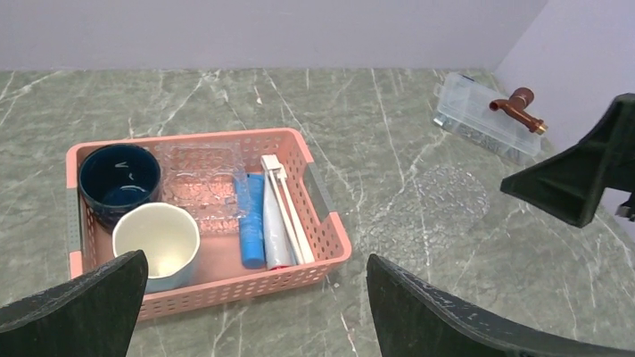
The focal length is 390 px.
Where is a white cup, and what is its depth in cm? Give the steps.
Pixel: (157, 229)
Edges: (156, 203), (156, 291)
Size in pixels = 291 - 203 = 88 px
Real size ≈ 8.9 cm
Depth = focal length · real size / size in pixels = 390 · 8.9 / 88 = 39.4 cm
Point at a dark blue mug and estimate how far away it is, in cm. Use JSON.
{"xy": [120, 171], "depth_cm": 47.1}
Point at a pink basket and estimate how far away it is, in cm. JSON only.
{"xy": [228, 283], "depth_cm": 39.5}
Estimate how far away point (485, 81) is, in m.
0.88
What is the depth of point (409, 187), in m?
0.64
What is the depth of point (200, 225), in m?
0.52
